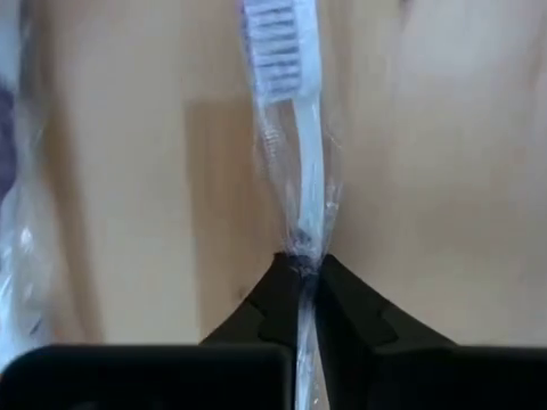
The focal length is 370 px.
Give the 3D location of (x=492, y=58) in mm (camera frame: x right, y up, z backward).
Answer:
(41, 27, -68)

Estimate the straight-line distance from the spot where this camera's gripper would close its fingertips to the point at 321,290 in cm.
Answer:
2.3

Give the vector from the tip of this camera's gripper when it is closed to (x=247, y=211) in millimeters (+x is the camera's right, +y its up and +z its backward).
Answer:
(-16, 18, 22)

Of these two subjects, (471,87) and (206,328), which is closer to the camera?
(471,87)

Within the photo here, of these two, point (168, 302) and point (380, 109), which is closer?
point (380, 109)

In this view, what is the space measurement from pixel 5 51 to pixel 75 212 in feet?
0.123

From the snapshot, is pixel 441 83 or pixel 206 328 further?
pixel 206 328

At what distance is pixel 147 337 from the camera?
0.328 feet

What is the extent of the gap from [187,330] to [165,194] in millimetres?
39

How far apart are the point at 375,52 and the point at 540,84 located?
0.104ft

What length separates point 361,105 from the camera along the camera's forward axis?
73mm

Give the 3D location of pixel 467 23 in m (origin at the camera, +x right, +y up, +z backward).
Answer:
(0.035, 0.033, -0.067)

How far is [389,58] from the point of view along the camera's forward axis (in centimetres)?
7.0

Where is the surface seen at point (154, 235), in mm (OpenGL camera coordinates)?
(-28, -7, -88)

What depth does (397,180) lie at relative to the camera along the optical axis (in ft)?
0.257

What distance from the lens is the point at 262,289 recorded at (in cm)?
7.9

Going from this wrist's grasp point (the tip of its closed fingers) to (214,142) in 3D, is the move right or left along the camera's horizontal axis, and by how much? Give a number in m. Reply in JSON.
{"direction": "left", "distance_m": 0.023}

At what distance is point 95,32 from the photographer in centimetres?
7.2

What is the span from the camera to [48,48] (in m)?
0.075

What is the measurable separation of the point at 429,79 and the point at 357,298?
4.5cm

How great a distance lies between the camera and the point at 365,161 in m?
0.077

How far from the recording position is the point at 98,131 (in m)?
0.079

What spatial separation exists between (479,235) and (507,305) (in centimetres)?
2.1

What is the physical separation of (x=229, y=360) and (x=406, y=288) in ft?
0.210
